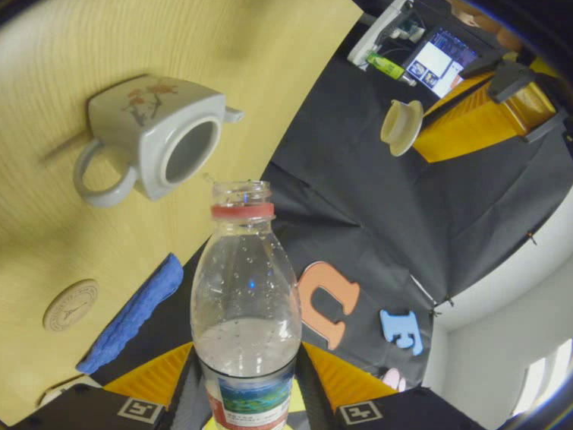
Input: camera to the surface at 295,243 distance pls
Output: 78.6 cm.
Input: Along the viewing direction, how far away is the surface at 384,235?
Output: 95.0 cm.
Input: Camera distance of the surface at 166,267?
Output: 41.8 cm.
Input: From the camera's point of view, which is nearer: the surface at 219,336 or the surface at 338,222?
Output: The surface at 219,336.
Input: How far from the camera would you say the surface at 209,314 is?
Output: 9.5 cm.
Input: Give the 3D distance separating the surface at 295,243 and the surface at 338,222.
Output: 20.0 cm.
Input: distance from the surface at 166,267 to the surface at 219,336?
Output: 38.1 cm.
Input: If I'm looking through this camera, how far away is the surface at 219,382?
Output: 9.2 cm.
